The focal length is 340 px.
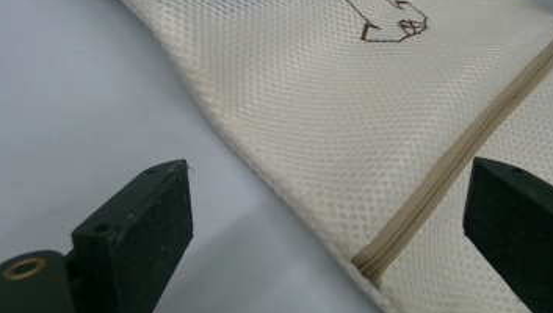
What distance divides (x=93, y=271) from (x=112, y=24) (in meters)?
0.16

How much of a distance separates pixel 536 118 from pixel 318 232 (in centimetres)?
16.1

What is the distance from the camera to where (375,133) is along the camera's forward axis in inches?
6.58

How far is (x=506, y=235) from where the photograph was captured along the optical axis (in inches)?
3.07

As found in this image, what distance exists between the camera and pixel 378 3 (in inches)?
9.36

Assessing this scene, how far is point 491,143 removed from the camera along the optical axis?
0.593 feet

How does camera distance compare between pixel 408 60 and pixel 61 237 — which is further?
pixel 408 60

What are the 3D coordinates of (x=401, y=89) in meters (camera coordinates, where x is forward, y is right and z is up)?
(0.189, 0.071, 0.038)

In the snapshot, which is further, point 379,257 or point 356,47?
point 356,47

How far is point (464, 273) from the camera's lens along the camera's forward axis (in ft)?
0.46

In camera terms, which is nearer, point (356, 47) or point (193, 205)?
point (193, 205)

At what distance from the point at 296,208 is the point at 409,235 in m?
0.05

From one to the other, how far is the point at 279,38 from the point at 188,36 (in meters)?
0.05

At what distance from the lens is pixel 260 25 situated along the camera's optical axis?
0.641ft

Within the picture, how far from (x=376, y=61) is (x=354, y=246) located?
120 millimetres

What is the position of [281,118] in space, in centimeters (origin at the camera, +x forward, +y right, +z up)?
(16.9, 0.3, 1.9)

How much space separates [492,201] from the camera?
0.268 ft

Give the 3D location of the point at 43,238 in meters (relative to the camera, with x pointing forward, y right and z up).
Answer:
(0.123, -0.082, -0.029)

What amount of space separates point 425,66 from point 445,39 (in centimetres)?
4.1

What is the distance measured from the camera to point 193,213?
5.40 inches

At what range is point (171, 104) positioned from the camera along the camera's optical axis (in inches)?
6.43
